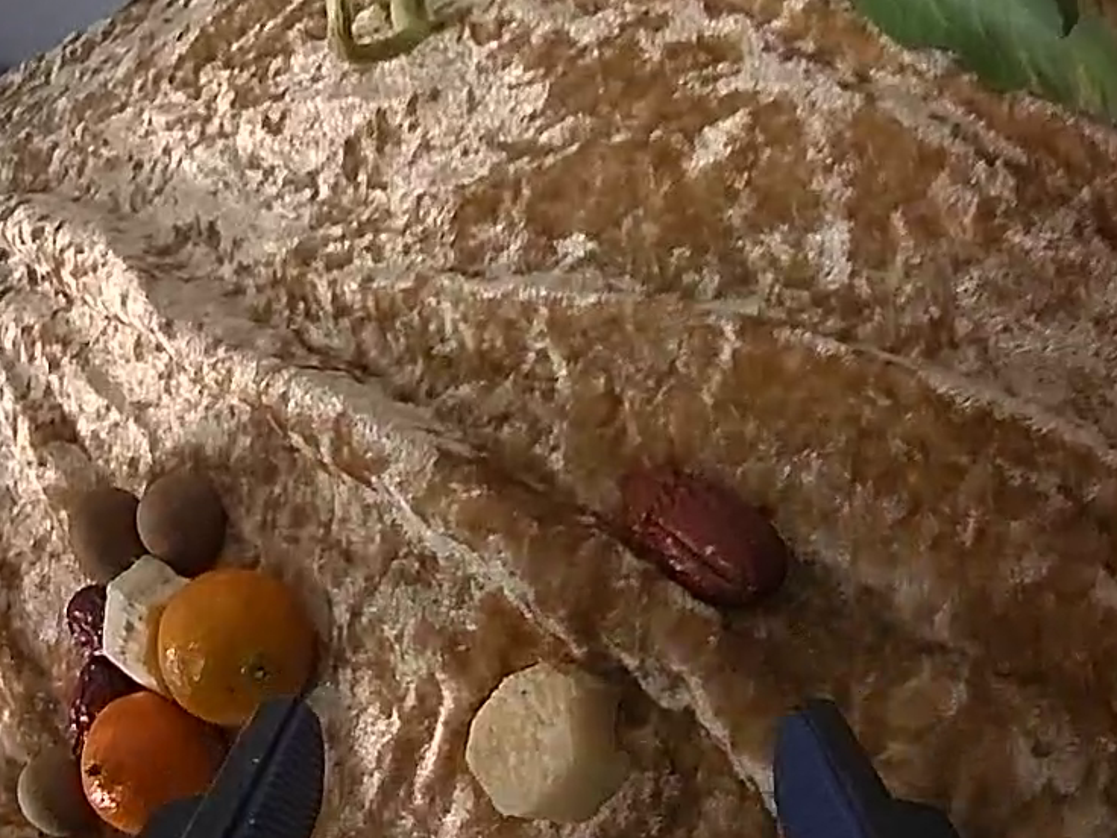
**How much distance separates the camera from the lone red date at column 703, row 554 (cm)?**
about 15.3 centimetres

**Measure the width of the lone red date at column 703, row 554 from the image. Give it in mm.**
about 19 millimetres

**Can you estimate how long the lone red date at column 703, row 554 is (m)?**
about 0.034 metres

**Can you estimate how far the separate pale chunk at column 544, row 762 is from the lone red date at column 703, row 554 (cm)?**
about 4.4 centimetres

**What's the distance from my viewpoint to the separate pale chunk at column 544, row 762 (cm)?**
about 15.0 centimetres

